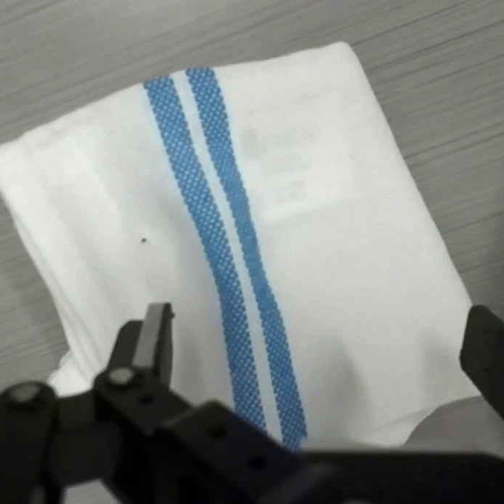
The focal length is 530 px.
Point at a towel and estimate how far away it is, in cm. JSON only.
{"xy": [213, 195], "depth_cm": 18.4}
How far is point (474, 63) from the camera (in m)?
0.206
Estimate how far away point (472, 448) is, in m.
0.257
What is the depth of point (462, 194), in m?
0.221
